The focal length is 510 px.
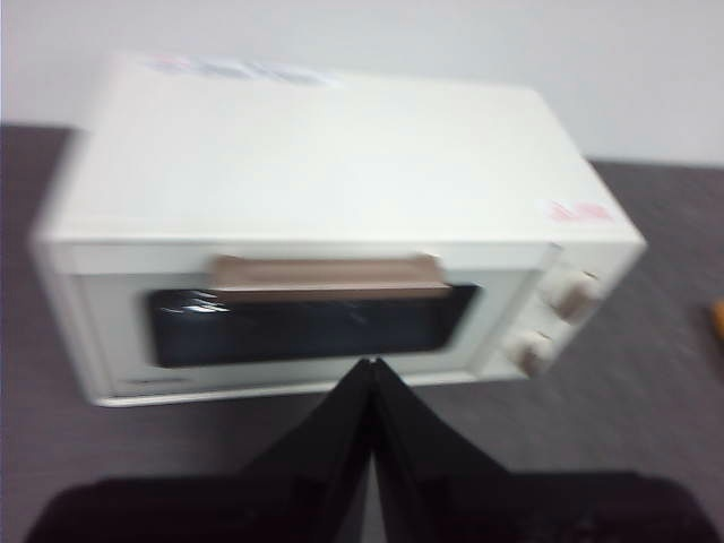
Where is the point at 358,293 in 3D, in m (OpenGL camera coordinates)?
(-0.007, -0.013, -0.303)

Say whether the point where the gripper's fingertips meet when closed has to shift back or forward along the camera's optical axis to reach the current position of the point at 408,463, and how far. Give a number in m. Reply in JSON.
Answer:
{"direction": "back", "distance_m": 0.042}

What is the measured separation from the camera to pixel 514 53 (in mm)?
673

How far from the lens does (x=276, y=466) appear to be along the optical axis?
8.1cm

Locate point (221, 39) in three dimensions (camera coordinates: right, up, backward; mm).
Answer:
(-175, 273, -604)

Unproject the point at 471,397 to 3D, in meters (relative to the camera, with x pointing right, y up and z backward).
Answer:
(0.094, -0.117, -0.480)

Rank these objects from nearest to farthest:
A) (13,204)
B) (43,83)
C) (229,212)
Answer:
(229,212) < (13,204) < (43,83)

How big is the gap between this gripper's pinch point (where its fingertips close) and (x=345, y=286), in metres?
0.18

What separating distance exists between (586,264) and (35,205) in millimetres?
554

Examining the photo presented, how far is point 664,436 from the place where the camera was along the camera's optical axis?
48.7cm

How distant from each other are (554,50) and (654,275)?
31.9cm

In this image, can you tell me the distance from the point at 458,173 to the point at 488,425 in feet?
0.77

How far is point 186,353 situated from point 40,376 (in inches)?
6.41

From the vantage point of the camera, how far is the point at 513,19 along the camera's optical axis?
2.102ft

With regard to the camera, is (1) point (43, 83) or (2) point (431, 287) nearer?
(2) point (431, 287)

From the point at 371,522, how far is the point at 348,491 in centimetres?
33.3

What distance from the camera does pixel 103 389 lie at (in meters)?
0.37

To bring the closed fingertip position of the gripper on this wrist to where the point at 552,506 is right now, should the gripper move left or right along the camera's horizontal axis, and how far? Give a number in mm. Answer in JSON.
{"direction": "right", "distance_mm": 18}

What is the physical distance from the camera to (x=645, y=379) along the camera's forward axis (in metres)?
0.53

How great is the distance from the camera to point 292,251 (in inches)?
11.70

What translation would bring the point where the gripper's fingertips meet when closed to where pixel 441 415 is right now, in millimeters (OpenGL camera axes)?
(63, -99, -339)

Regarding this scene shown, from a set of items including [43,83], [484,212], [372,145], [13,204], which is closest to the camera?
[484,212]

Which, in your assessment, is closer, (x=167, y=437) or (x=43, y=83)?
(x=167, y=437)

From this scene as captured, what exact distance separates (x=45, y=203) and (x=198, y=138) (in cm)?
32.5

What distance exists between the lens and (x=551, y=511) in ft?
0.17

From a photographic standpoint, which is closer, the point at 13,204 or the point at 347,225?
the point at 347,225

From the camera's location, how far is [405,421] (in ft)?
0.31
